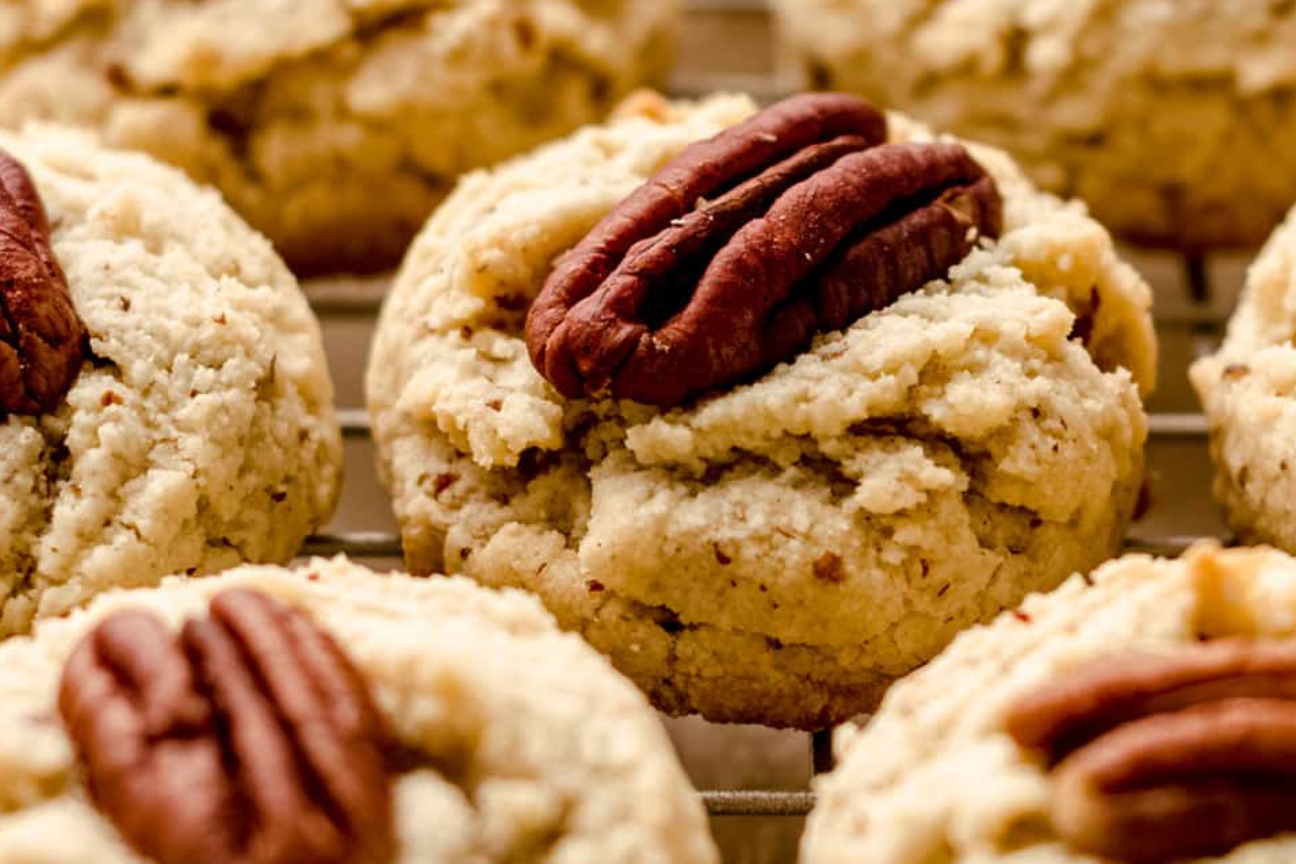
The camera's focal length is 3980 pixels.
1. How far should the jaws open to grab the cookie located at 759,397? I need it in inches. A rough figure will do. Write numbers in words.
Two inches.
